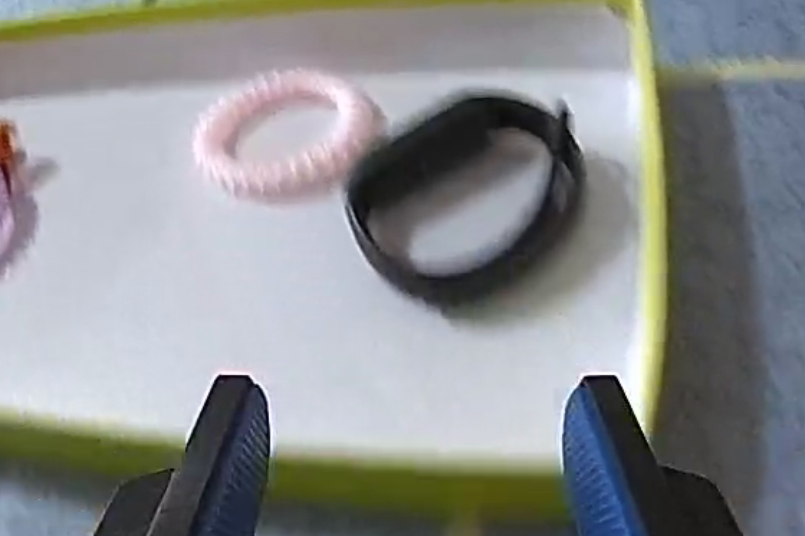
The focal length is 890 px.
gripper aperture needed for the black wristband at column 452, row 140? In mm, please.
61 millimetres

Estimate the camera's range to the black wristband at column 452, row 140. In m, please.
0.238 metres

